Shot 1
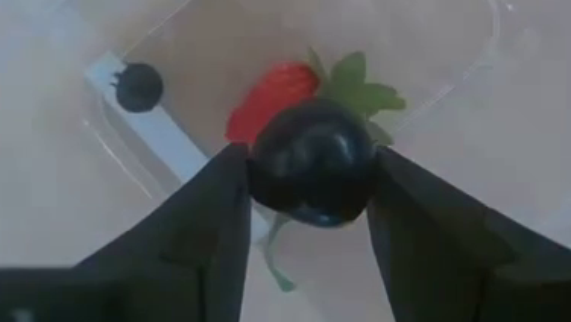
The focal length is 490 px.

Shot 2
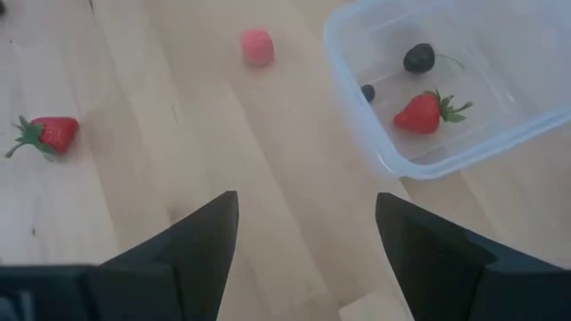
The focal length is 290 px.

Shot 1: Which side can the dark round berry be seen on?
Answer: left
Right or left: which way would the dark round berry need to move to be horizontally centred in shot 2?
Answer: left
